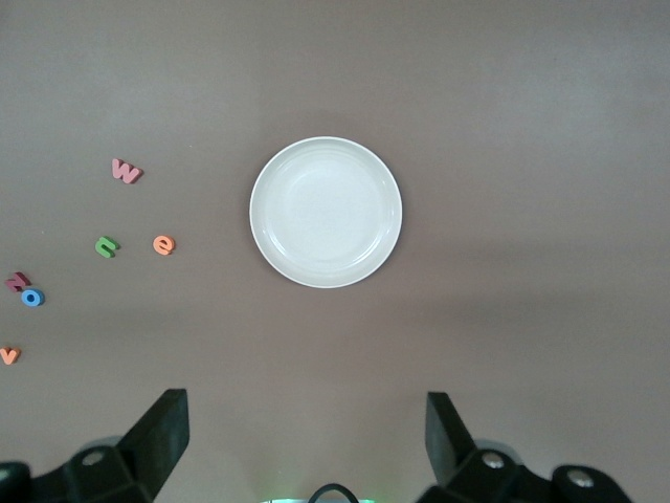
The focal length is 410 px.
1. How far away does pixel (299, 379) sit from the point where this was shot in centimeters?
61 centimeters
2. Can you estimate how far the beige plate near (326, 212) is from pixel (387, 449) in centimeters?
39 centimeters
3. Is the beige plate near (326, 212) more than 20 centimeters from where the picture was taken? Reply YES or NO.
YES
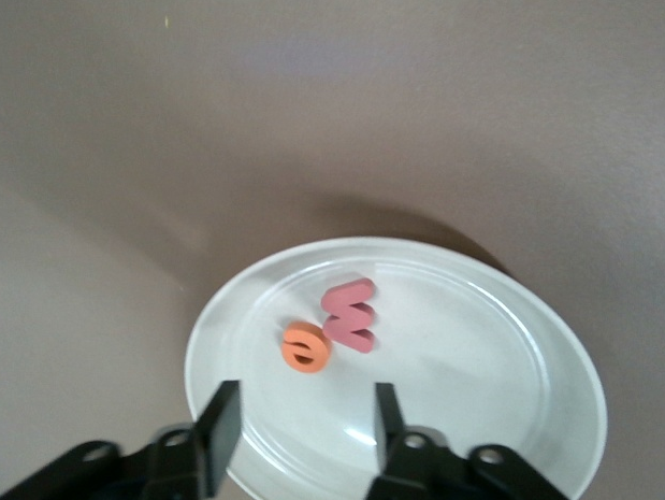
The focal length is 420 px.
4. How far away does pixel (89, 338) sit from the point where this was shot in centimeters?
25 centimeters
5. Can you estimate how far the beige plate near (507, 350) is from pixel (15, 290) in centimeters?
28 centimeters
6. Is pixel (552, 469) more than 30 centimeters from where the picture was taken? Reply YES or NO.
NO
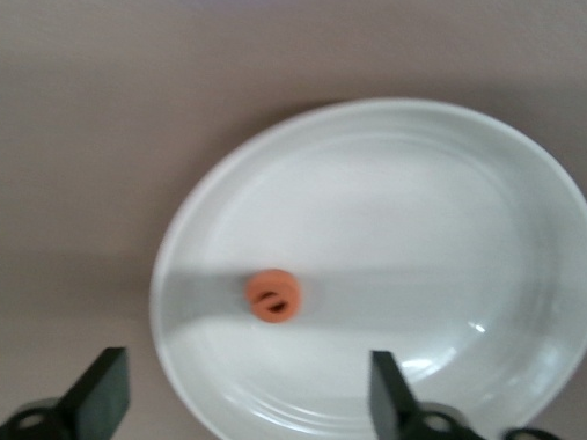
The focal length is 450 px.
7. How far away does the beige plate near (488, 211) sit from the point where this was shot in centimeters?
20 centimeters
8. Can you estimate how far pixel (265, 375) is from the beige plate near (488, 211) in centimeters?
14 centimeters
9. Is pixel (446, 81) more than 10 centimeters from where the picture was taken? Reply YES or NO.
YES
